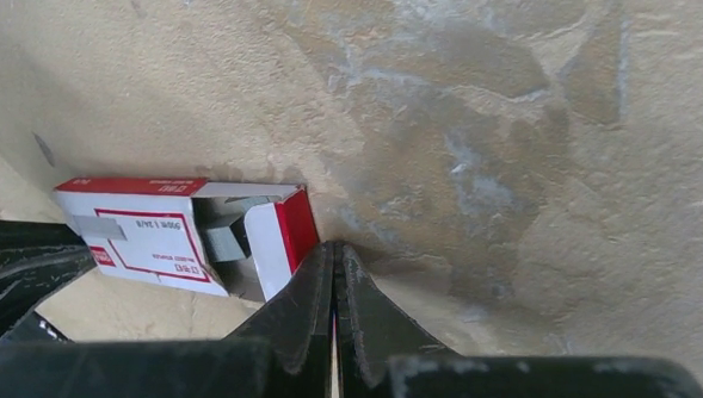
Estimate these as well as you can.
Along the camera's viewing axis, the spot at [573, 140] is 10.4cm out.
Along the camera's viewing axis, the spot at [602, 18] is 9.1cm out.
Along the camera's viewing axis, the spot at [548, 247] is 12.0cm out.
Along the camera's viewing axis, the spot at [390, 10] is 10.7cm out.
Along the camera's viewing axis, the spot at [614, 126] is 10.0cm out.
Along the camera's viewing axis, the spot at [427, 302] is 14.6cm out.
